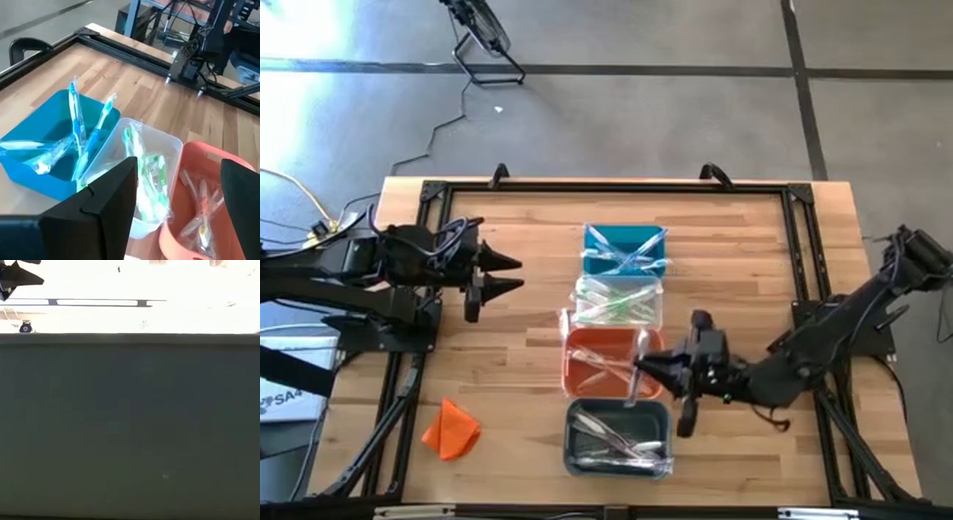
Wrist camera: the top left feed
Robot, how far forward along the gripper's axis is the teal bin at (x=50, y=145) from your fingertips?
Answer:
about 23.9 centimeters
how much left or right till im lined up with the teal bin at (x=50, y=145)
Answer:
left by 18.2 centimeters
